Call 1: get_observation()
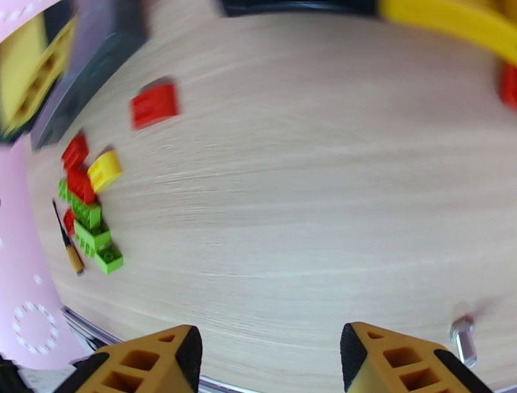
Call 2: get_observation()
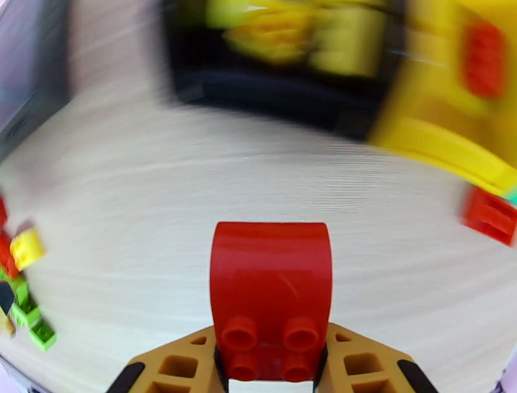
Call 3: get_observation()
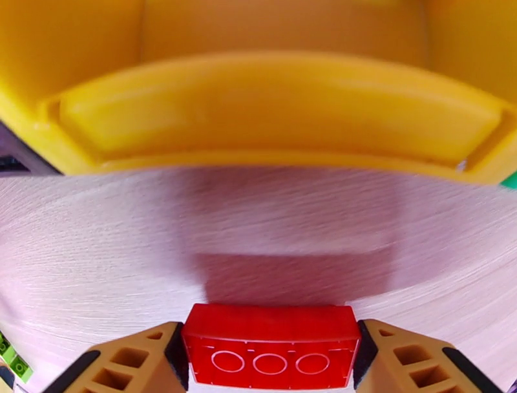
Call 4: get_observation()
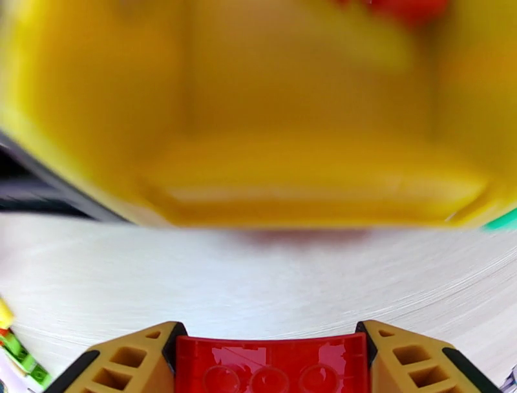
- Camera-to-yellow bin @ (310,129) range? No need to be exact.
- The yellow bin @ (310,129) sits about 97 mm away.
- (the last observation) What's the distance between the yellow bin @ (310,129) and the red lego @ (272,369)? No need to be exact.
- approx 81 mm
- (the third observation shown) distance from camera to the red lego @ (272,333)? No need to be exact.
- 86 mm or so.
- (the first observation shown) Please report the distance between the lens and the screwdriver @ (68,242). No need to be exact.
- About 402 mm.
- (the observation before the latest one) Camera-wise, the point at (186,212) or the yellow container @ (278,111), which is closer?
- I'd say the yellow container @ (278,111).
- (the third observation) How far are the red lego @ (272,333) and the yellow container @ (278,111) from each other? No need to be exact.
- ~74 mm
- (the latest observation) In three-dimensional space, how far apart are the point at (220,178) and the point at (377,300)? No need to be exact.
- I get 106 mm.
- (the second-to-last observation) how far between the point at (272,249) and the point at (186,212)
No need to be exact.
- My estimate is 34 mm.
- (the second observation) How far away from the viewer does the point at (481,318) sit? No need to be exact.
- The point at (481,318) sits about 189 mm away.
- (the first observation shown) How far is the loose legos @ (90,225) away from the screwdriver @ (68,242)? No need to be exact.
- Close to 161 mm.
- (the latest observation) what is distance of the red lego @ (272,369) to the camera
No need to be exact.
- Roughly 62 mm.
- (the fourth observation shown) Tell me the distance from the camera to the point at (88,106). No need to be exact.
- The camera is 40 mm from the point at (88,106).
